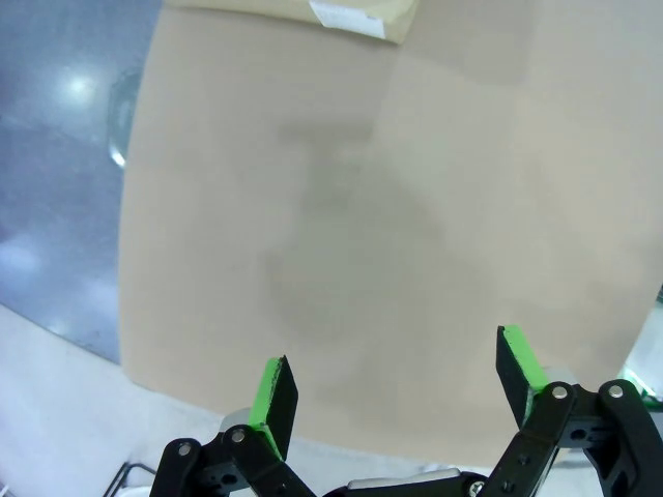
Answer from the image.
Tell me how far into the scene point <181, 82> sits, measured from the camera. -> Roughly 29.9 centimetres from the viewpoint.
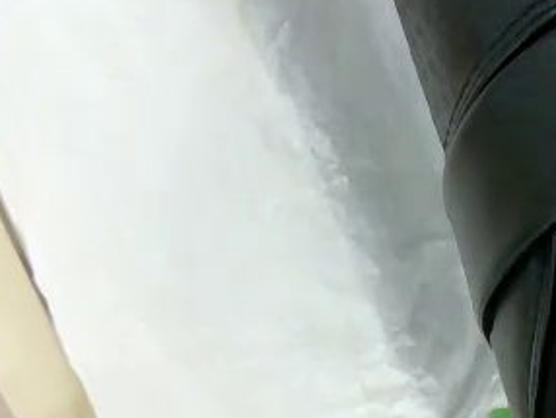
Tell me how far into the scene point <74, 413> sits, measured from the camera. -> Roughly 35.6 centimetres from the viewpoint.
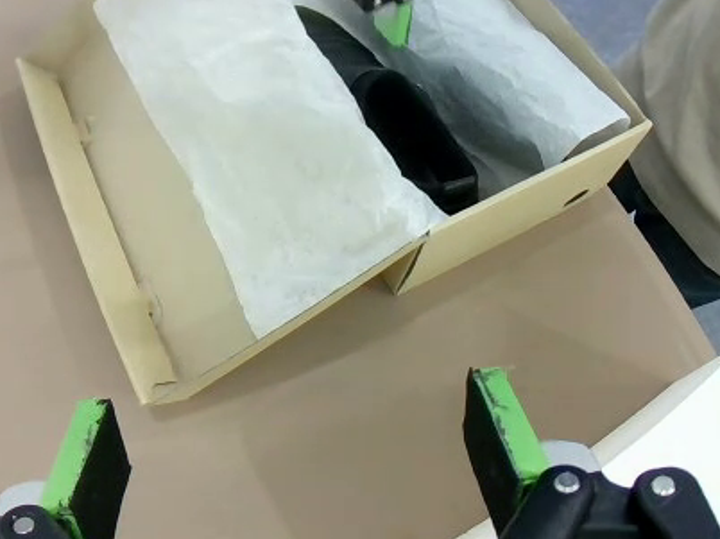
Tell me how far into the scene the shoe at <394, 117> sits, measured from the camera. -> Roughly 49.2 centimetres from the viewpoint.
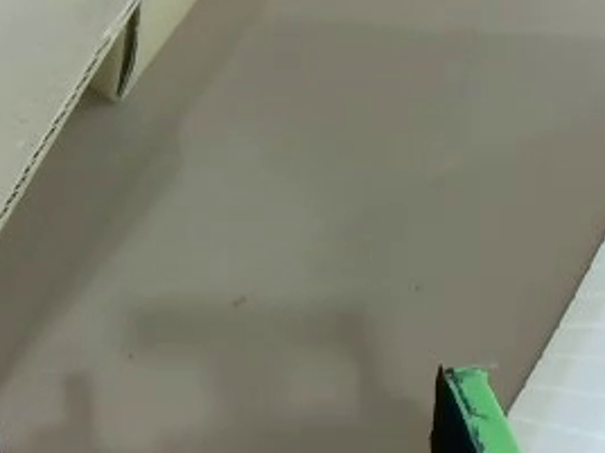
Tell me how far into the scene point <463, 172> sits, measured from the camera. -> Roughly 29.4 centimetres from the viewpoint.
